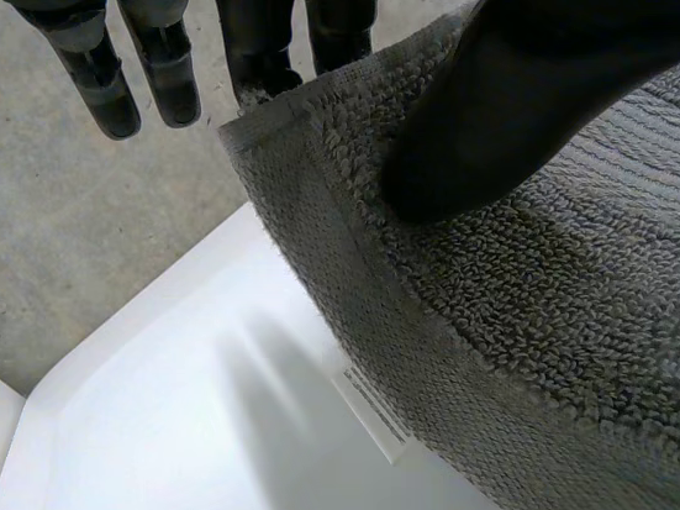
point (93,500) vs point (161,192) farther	point (161,192)
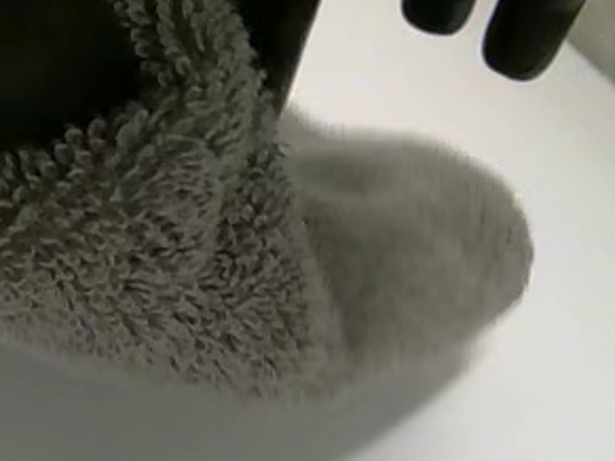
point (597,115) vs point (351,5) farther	point (597,115)
